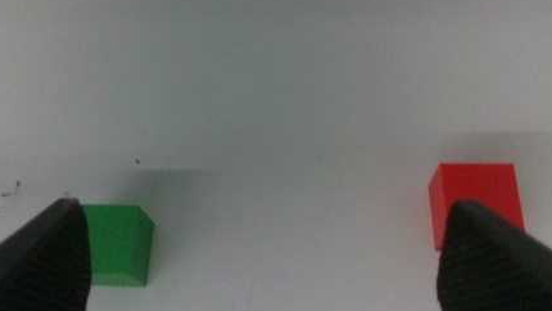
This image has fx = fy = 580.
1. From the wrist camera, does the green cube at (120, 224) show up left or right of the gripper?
Relative to my fingers, the green cube at (120, 224) is on my left.
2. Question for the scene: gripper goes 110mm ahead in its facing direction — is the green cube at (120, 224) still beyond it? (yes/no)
yes
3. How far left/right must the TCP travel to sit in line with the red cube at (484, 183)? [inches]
The TCP must translate sideways to align with the red cube at (484, 183), by 6.4in right.
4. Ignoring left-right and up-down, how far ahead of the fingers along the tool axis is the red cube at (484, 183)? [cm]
For the fingertips to be even with the red cube at (484, 183), the arm must advance 24.6cm.
